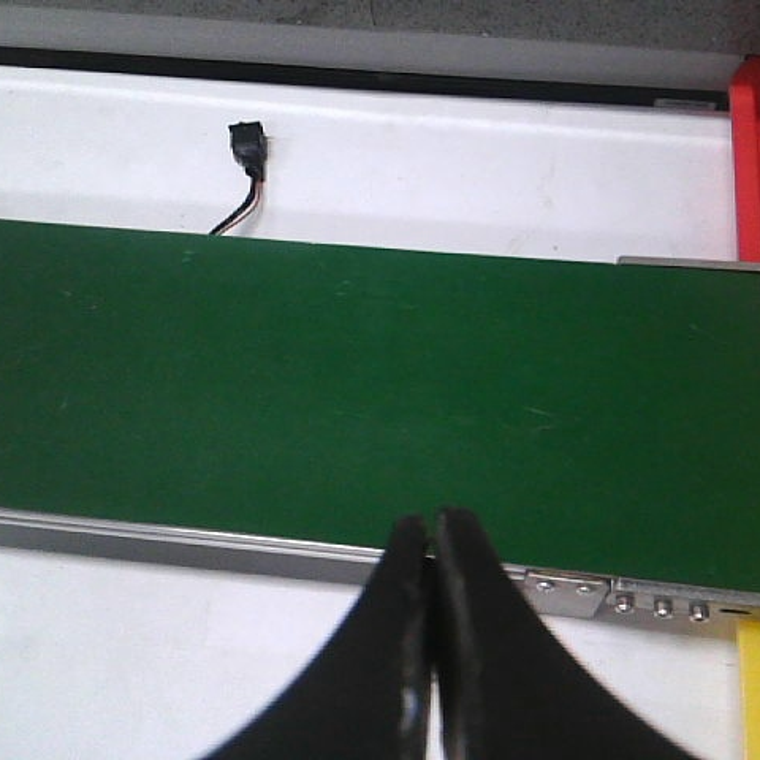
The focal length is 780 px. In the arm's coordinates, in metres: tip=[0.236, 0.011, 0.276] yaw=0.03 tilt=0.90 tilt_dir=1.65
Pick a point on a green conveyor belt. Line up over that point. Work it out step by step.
Green conveyor belt: pixel (250, 387)
Going straight down, the gripper lands at: (487, 727)
Error right in the picture ≈ -0.099 m
Error up in the picture ≈ 0.141 m
Picture right, in the arm's axes = (cos(yaw), sin(yaw)) = (cos(0.03), sin(0.03)) = (1.000, 0.030)
Picture up, in the arm's axes = (-sin(yaw), cos(yaw)) = (-0.030, 1.000)
Move = error right × picture right + error up × picture up = -0.099 × (1.000, 0.030) + 0.141 × (-0.030, 1.000) = (-0.103, 0.138) m
New position = tip + move = (0.236, 0.011) + (-0.103, 0.138) = (0.133, 0.149) m
Distance to move = √((-0.103)² + 0.138²) = 0.172 m
Lined up before moving (within 0.02 m)? 0.172 ≥ 0.02, so no
